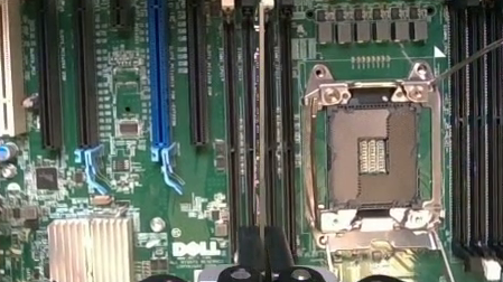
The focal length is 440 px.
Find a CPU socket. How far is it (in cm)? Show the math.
Pixel: (373, 150)
Edges: (371, 81), (373, 243)
Size in the image = √((373 − 371)² + (243 − 81)²) = 162 px
Real size ≈ 8.7 cm
Distance from the camera = focal length × real size / size in the image = 440 × 8.7 / 162 = 23.6 cm
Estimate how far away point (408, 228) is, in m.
0.241
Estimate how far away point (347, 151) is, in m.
0.244
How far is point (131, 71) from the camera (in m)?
0.246
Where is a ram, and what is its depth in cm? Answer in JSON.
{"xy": [262, 137], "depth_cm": 24.4}
